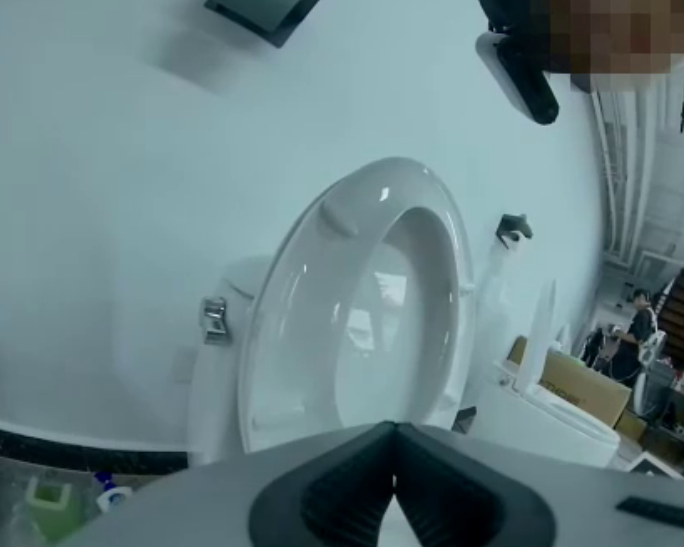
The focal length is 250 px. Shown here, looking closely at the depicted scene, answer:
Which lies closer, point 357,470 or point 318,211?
point 357,470

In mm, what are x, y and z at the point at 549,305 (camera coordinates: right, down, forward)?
(895, 120, 866)

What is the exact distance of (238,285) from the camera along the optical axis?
276 mm

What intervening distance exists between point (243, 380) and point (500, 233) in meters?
1.063

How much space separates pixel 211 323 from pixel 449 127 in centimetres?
77.2

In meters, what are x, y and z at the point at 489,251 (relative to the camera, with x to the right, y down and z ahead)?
(0.604, -0.103, 0.938)

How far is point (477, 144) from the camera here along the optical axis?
2.422 feet

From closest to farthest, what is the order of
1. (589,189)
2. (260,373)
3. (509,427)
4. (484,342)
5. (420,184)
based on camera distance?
(260,373)
(420,184)
(509,427)
(484,342)
(589,189)

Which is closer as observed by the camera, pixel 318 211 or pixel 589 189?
pixel 318 211

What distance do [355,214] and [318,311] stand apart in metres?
0.102

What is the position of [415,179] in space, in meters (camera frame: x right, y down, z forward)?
(0.088, -0.119, 0.299)

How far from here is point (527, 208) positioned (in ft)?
3.358

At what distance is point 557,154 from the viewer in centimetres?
108.2

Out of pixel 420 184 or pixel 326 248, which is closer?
pixel 326 248

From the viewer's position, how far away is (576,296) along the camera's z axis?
215.1cm

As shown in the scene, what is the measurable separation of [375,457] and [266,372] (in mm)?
141

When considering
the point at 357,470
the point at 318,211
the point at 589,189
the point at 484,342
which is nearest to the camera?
the point at 357,470

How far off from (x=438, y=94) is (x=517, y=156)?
0.539m

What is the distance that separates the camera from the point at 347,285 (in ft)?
0.793

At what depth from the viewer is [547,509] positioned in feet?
0.097

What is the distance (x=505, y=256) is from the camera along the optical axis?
1.031 metres

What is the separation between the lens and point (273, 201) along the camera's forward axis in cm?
49.6

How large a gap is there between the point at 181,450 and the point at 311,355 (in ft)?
1.901
